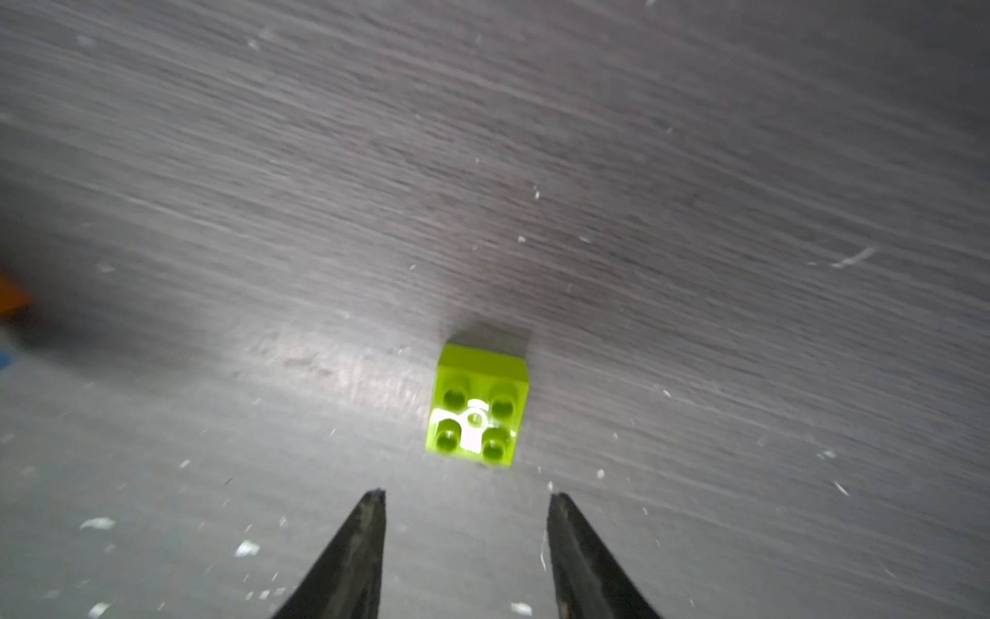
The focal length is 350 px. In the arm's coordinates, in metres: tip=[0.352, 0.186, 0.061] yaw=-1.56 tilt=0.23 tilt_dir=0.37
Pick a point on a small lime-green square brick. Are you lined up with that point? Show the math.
Small lime-green square brick: at (476, 412)
Spot straight below the gripper: (503, 451)
Gap right in the image ≈ -0.009 m
Gap up in the image ≈ 0.013 m
Image right, in the arm's axes = (cos(yaw), sin(yaw)) = (cos(-1.56), sin(-1.56)) = (0.011, -1.000)
Image up, in the arm's axes = (-sin(yaw), cos(yaw)) = (1.000, 0.011)
Move = gap right × image right + gap up × image up = -0.009 × (0.011, -1.000) + 0.013 × (1.000, 0.011) = (0.013, 0.009) m
New position = tip + move = (0.352, 0.186) + (0.013, 0.009) = (0.365, 0.195) m
Distance to move = √(0.013² + 0.009²) = 0.016 m
Lined up (within 0.02 m)? 0.016 < 0.02, so yes
